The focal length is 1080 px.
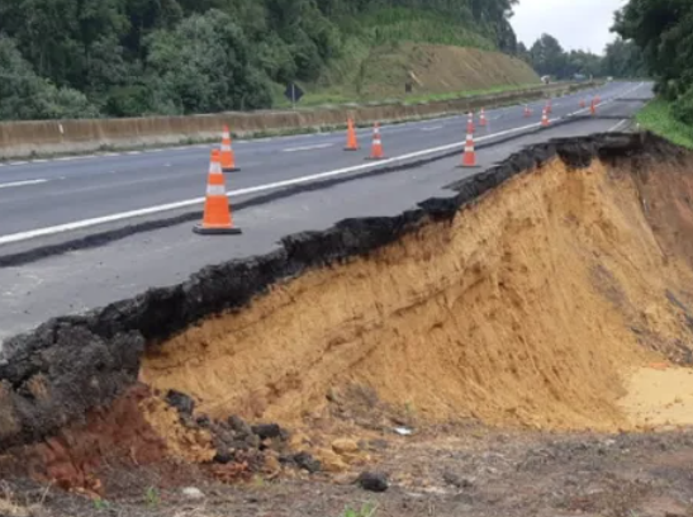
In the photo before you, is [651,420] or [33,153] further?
[33,153]

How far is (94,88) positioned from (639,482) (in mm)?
32026

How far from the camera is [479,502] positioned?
236 inches

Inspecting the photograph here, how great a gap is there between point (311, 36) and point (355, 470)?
50604 millimetres

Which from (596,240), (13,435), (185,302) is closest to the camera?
(13,435)

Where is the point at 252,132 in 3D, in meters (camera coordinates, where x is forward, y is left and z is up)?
(30.82, 2.53, 3.45)

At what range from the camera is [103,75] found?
36874 millimetres

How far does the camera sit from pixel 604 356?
14334 millimetres

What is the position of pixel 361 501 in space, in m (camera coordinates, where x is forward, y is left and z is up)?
(5.56, -0.08, -1.26)

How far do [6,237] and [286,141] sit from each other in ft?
58.7

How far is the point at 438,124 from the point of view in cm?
3692

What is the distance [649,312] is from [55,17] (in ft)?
78.6

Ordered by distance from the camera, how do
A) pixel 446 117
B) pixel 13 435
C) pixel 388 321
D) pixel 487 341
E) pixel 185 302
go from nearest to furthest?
pixel 13 435, pixel 185 302, pixel 388 321, pixel 487 341, pixel 446 117

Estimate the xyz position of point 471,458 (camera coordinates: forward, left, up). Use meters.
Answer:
(7.39, -0.87, -1.39)

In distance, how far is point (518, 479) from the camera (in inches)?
269

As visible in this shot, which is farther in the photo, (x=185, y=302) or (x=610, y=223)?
(x=610, y=223)

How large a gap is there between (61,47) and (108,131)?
38.8 feet

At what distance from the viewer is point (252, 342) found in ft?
25.3

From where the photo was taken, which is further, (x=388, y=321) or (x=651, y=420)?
(x=651, y=420)

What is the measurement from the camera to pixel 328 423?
7.79 metres

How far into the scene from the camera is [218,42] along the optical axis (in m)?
40.7

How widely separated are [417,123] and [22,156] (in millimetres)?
19567

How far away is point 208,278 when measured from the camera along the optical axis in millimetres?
7474
